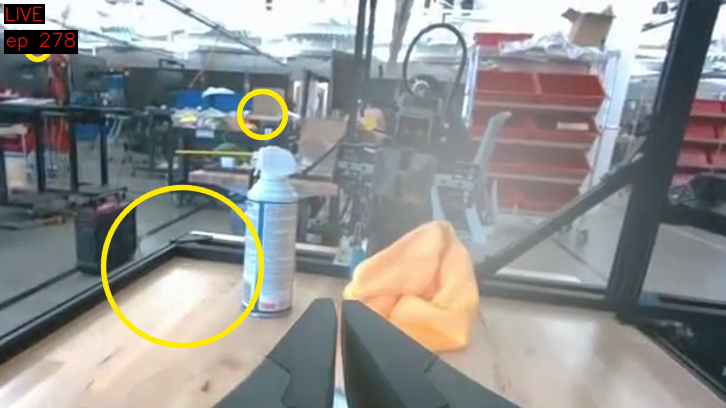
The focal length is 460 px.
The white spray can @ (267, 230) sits 59.3 centimeters from the camera.
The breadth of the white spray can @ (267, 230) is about 6.5 centimeters.
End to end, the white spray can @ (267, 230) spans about 22.2 centimeters.
